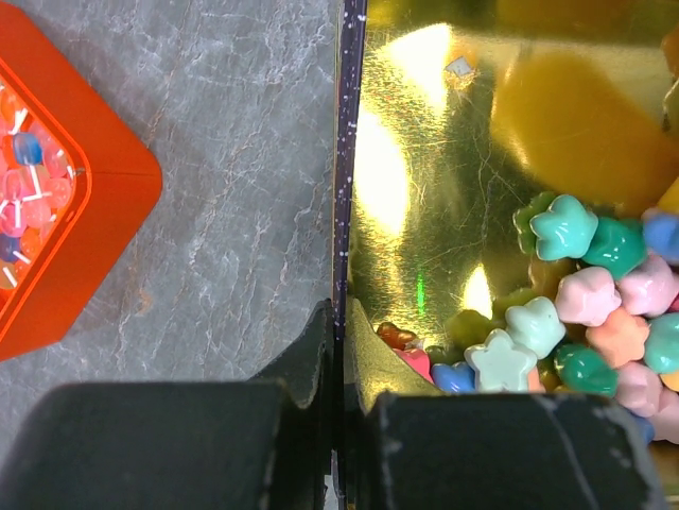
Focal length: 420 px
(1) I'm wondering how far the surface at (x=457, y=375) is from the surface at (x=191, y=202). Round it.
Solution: That's roughly 7 inches.
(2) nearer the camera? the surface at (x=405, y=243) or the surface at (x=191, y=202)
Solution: The surface at (x=405, y=243) is nearer.
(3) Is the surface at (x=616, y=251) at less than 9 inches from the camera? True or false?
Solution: True
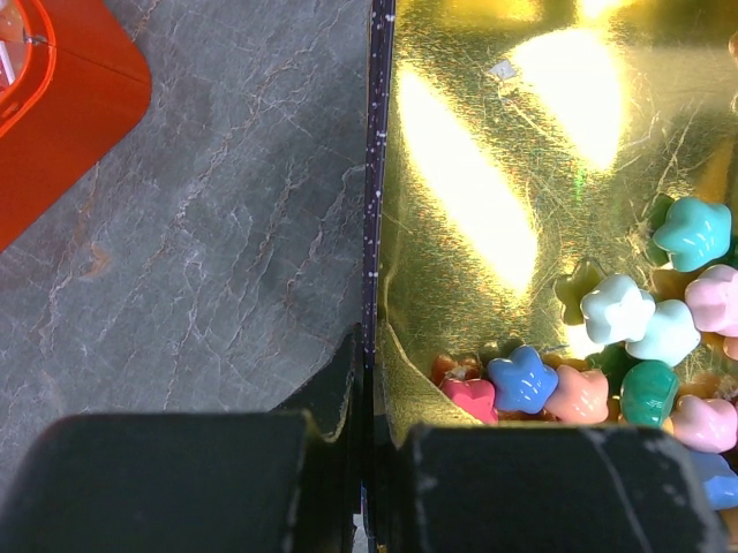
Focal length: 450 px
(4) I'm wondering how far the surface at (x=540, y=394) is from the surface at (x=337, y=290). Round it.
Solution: That's roughly 4 inches.
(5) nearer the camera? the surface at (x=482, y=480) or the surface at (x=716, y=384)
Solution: The surface at (x=482, y=480) is nearer.
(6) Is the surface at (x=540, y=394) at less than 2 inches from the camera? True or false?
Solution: False
